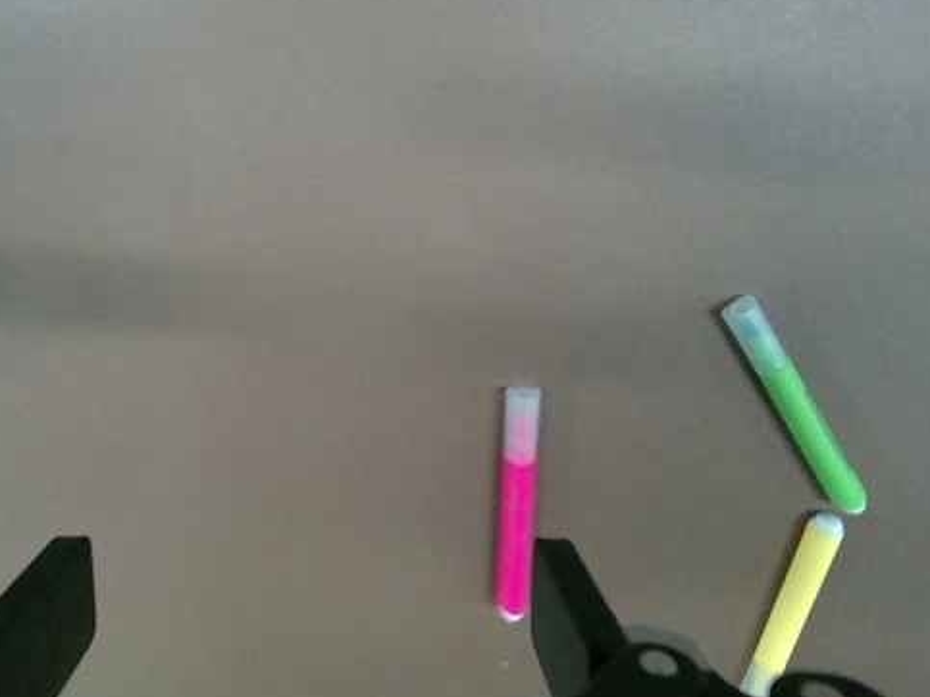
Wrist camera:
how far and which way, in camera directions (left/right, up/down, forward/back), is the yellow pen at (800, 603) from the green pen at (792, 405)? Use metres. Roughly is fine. 0.03 to the right / 0.11 down / 0.04 forward
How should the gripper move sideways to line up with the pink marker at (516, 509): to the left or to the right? right
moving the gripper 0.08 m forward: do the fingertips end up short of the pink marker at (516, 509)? Yes
